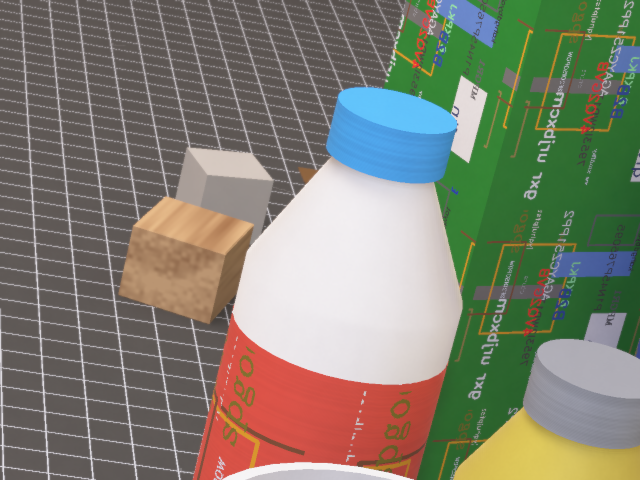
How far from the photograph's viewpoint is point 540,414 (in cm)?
57.5

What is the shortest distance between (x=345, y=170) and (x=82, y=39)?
0.513 metres

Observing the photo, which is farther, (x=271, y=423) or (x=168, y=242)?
(x=168, y=242)

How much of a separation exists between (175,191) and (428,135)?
365 millimetres

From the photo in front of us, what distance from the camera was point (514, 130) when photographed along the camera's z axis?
27.79 inches

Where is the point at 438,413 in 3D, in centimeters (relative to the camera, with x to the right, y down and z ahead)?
(3.5, 5.1, 73.8)

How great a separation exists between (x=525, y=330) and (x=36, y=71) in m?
0.372

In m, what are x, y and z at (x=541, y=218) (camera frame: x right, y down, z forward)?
(0.064, -0.006, 0.726)

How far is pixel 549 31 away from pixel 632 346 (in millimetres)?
119

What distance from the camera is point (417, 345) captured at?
613 mm

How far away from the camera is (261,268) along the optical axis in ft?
2.026

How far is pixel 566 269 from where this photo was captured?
74.0 cm

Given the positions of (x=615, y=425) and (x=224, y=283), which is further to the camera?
(x=224, y=283)

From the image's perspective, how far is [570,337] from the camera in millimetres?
752

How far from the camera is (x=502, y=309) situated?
2.406 ft

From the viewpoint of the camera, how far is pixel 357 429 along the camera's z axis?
0.616 metres

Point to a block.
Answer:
[226, 185]

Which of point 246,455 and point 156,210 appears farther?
point 156,210
